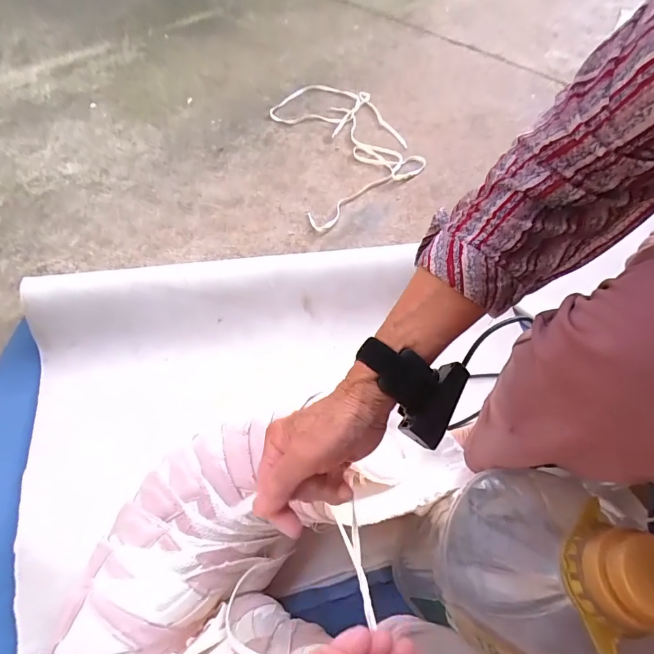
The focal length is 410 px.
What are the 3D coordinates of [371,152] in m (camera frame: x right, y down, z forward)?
(0.114, -0.447, 1.037)

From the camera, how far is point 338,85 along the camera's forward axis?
4.215 feet

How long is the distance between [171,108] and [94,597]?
1224 millimetres

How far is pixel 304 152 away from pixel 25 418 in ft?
2.732

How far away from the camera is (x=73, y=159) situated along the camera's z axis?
1.032m

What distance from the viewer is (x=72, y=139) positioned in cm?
110.0

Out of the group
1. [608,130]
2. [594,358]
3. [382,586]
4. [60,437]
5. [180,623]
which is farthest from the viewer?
[60,437]

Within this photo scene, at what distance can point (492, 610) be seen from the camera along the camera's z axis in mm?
265

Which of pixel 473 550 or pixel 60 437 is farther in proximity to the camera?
pixel 60 437

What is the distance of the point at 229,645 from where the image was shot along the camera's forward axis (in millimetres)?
352

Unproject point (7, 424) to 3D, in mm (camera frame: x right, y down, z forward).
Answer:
(-488, 148, 618)

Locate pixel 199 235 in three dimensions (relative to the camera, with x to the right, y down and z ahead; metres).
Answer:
(-0.270, -0.195, 0.862)

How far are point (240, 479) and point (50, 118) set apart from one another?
1.288m

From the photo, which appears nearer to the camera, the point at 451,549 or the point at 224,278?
the point at 451,549

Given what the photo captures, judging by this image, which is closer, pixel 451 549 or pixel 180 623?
pixel 451 549

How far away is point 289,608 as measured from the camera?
1.553 ft

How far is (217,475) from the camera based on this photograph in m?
0.408

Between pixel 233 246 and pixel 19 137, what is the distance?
774 millimetres

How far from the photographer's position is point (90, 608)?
34.7 cm

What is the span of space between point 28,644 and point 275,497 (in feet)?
1.362

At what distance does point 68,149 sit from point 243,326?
809 mm

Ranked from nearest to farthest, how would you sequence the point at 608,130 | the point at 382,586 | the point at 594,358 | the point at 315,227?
the point at 594,358 < the point at 608,130 < the point at 382,586 < the point at 315,227

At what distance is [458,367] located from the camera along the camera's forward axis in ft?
1.093
